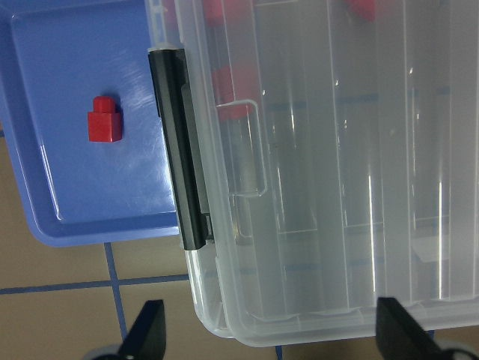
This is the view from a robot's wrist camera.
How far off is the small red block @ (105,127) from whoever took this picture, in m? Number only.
0.445
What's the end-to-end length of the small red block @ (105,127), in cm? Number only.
5.9
